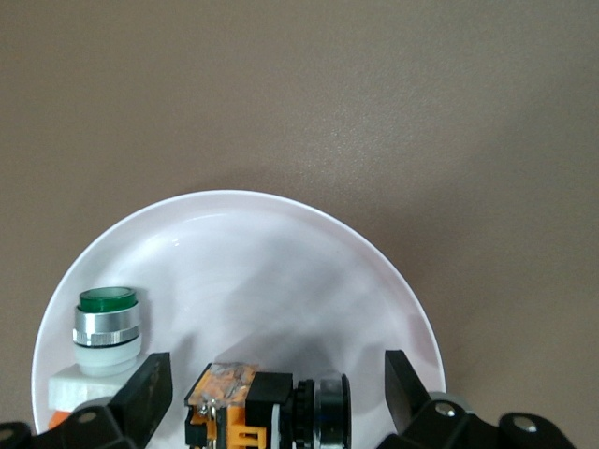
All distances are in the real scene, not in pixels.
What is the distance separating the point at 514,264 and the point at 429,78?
94mm

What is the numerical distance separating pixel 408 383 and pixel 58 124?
0.640ft

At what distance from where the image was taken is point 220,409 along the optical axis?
5.60 inches

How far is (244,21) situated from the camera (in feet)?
0.551

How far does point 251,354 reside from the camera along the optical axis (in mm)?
176

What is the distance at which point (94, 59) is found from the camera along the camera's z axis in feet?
0.570

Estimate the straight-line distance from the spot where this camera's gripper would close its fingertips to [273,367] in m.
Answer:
0.015

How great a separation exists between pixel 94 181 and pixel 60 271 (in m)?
0.050

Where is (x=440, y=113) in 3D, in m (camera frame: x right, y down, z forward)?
(0.063, -0.051, 0.164)

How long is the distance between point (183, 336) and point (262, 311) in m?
0.041

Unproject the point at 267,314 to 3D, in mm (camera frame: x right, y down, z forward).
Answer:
(-16, 43, 174)

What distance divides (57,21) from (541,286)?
26.2 cm

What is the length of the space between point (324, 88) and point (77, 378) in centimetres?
16.8

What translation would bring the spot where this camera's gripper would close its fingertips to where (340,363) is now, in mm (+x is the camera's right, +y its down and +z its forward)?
(29, 6, 9)

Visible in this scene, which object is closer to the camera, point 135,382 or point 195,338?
point 135,382

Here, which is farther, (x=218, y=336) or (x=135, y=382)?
(x=218, y=336)

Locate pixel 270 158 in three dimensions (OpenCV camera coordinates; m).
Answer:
(-0.014, -0.032, 0.171)

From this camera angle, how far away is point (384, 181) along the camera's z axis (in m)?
0.168

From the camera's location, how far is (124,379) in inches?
6.13

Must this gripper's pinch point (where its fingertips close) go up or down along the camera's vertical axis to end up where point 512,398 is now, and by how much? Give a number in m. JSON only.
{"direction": "down", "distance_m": 0.022}

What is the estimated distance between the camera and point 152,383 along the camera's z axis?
0.430 feet

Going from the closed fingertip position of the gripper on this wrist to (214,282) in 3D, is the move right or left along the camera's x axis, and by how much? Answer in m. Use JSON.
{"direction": "left", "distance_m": 0.031}

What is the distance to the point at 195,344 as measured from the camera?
0.177 metres

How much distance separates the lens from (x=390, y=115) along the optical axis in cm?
16.6
